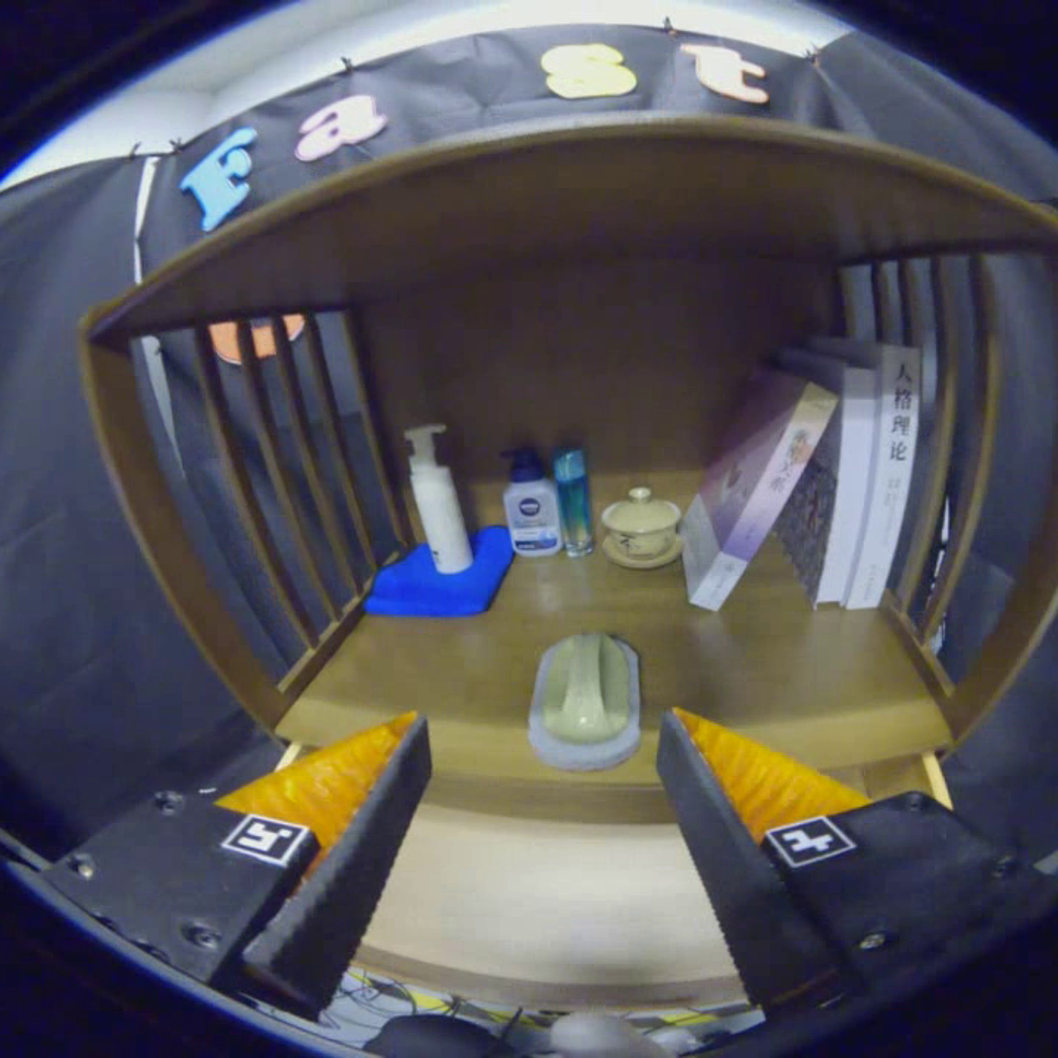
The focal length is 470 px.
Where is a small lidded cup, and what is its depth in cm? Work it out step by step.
Location: (641, 522)
Edge pixels: (603, 528), (678, 528)
Span in pixels = 678 - 603 = 75 px
Physical span: about 7.6 cm
Distance from the camera = focal length * physical span / span in pixels = 470 * 7.6 / 75 = 47.6 cm
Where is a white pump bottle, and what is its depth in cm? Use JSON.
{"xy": [440, 500], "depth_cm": 48.5}
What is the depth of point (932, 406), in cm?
24.9
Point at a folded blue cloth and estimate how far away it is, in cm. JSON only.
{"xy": [432, 584], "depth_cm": 48.1}
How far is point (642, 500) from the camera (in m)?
0.49
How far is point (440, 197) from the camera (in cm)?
17.9
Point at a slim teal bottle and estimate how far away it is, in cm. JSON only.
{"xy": [573, 500], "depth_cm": 50.7}
